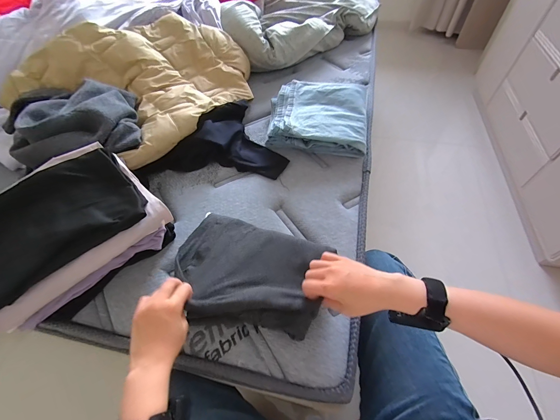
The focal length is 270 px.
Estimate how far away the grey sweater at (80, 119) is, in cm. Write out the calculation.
Edge pixels: (4, 130), (138, 104)
Actual size ~ 29.1 cm
Apparent size = sqrt((138 - 4)**2 + (130 - 104)**2) = 136 px
Depth = focal length * actual size / apparent size = 270 * 29.1 / 136 = 57.8 cm
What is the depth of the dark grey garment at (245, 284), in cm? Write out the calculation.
Edge pixels: (174, 260), (321, 301)
Actual size ~ 25.8 cm
Apparent size = sqrt((321 - 174)**2 + (301 - 260)**2) = 153 px
Depth = focal length * actual size / apparent size = 270 * 25.8 / 153 = 45.5 cm
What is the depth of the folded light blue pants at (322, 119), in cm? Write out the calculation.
Edge pixels: (269, 120), (366, 120)
Actual size ~ 25.5 cm
Apparent size = 366 - 269 = 97 px
Depth = focal length * actual size / apparent size = 270 * 25.5 / 97 = 71.0 cm
